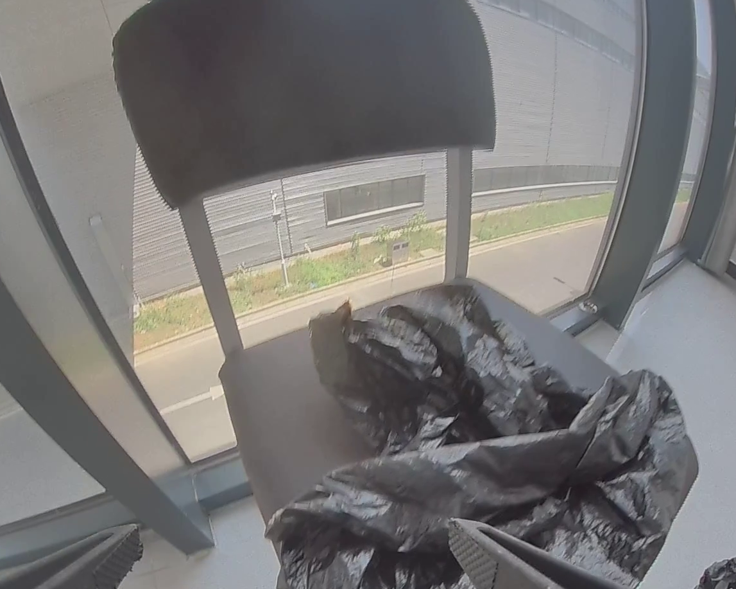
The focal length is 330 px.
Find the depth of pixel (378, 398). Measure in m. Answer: Approximately 0.230 m.
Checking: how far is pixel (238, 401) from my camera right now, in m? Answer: Approximately 0.266 m.
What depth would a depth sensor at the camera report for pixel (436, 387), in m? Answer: Approximately 0.231 m.
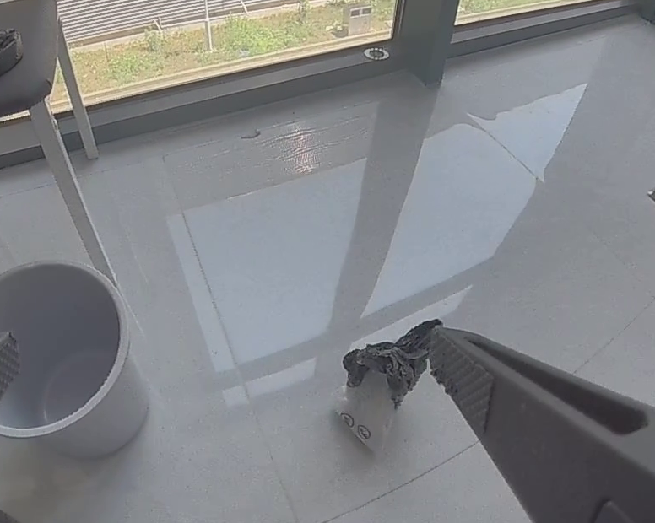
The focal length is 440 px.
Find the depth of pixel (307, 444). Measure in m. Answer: Approximately 0.667 m.
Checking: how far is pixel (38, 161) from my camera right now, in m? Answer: Approximately 0.887 m.
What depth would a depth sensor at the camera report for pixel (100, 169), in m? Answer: Approximately 0.908 m.
